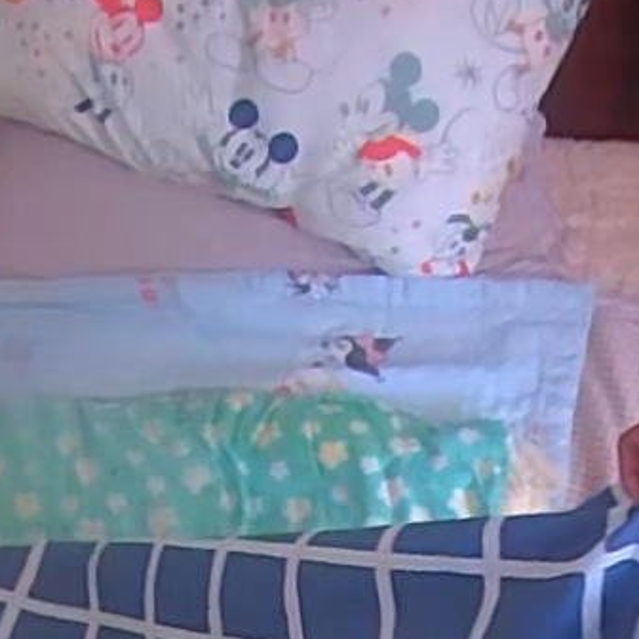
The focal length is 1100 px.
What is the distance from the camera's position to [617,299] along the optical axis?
46.26 inches

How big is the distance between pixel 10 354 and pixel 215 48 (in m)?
0.391

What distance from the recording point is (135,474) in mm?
1024

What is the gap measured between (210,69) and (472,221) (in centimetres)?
32.1

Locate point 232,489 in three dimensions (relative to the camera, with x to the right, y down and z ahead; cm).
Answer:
(-8.2, 16.2, 103.6)

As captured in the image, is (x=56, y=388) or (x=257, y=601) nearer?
(x=257, y=601)

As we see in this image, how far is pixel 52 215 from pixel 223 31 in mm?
281

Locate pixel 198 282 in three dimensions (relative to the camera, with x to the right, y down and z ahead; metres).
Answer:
(-0.131, -0.040, 1.202)

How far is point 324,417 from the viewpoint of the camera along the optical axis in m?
1.052

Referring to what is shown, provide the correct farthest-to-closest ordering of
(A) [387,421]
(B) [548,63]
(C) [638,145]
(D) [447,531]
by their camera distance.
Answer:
(C) [638,145], (B) [548,63], (A) [387,421], (D) [447,531]

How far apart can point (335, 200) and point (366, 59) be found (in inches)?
5.83

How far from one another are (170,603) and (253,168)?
1.624 feet

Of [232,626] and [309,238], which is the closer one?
[232,626]

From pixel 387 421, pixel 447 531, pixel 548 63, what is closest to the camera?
pixel 447 531

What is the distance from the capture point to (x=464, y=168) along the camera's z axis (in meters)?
1.159

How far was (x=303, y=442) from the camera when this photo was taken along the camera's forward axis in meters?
1.038

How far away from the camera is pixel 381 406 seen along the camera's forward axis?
108.2 cm

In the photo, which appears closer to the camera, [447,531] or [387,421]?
[447,531]

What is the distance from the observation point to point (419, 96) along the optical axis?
1.136 metres

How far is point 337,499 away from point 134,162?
17.16 inches

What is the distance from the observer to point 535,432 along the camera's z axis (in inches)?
43.14

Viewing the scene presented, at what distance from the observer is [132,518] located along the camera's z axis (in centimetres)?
103.0

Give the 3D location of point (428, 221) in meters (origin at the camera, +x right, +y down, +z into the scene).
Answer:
(0.116, -0.103, 1.170)
